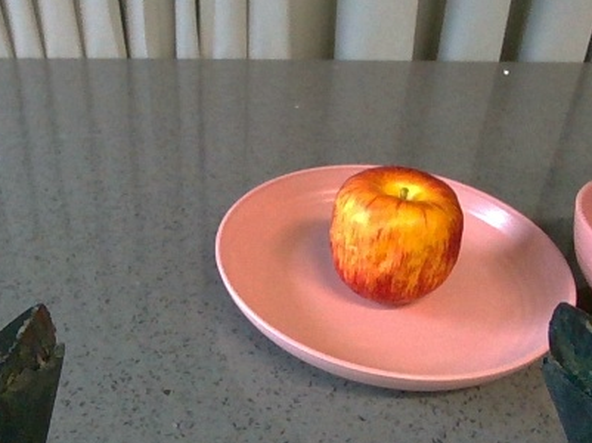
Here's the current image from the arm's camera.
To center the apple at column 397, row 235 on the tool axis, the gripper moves 6.9 centimetres to the right and 9.5 centimetres down.
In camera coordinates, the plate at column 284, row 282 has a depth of 33.9 centimetres.
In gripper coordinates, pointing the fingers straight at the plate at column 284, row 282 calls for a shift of 1.8 centimetres to the right and 14.7 centimetres down.
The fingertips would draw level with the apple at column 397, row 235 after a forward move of 16.1 centimetres.
